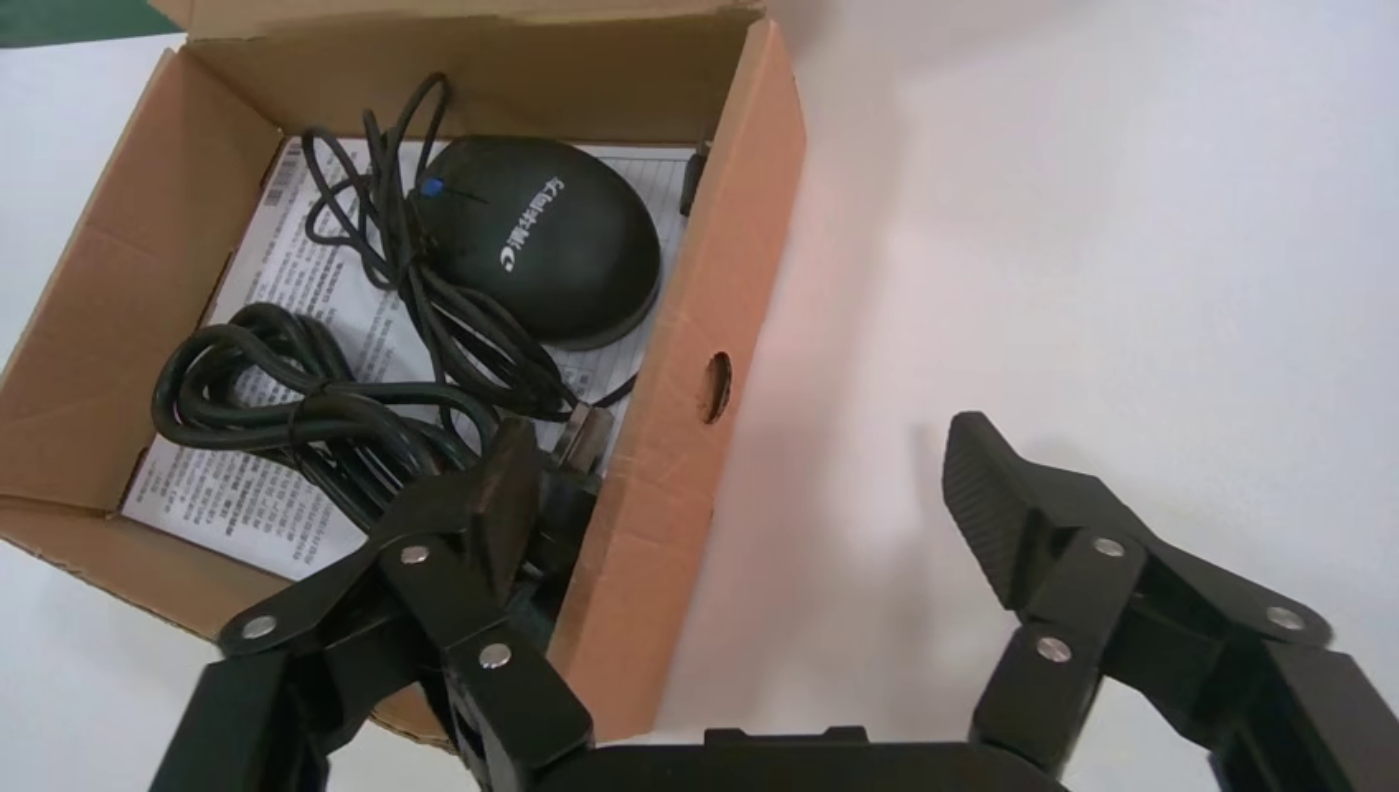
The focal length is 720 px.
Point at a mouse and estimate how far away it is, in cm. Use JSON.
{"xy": [538, 240], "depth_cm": 20.0}
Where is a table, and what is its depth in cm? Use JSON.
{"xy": [1122, 246], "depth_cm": 18.5}
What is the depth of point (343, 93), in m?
0.266
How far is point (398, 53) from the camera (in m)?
0.238
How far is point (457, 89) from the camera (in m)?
0.246
